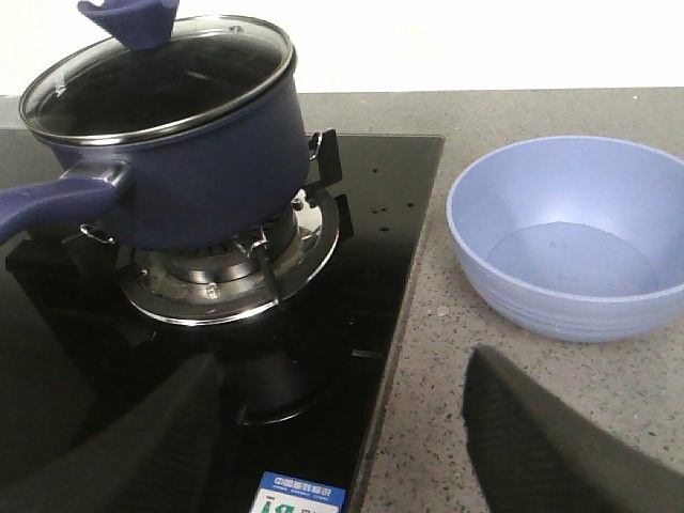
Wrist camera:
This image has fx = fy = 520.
**Is the pot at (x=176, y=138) to the gripper's left or to its right?
Options: right | left**
left

**Determine if the end effector, advanced 0.2 m along its pointing direction, would still be short of the burner at (x=229, y=282).
Options: Yes | No**
Yes

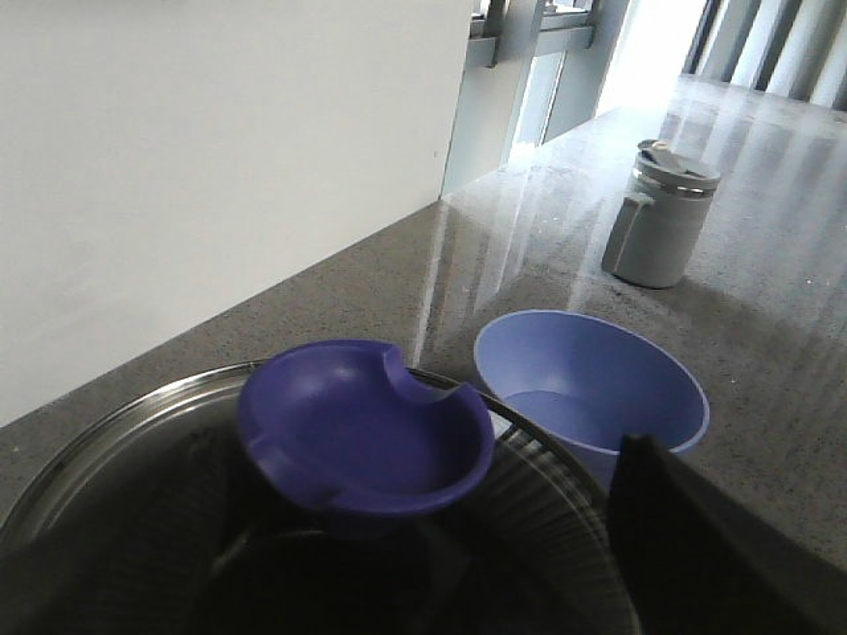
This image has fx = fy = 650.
**Is the lighter blue bowl at (x=586, y=377) to the gripper's left or to its right?
Options: right | left**
right

**Determine if the end effector, advanced 0.52 m along its pointing direction, would still be short of the lighter blue bowl at (x=586, y=377).
Options: No | Yes**
No

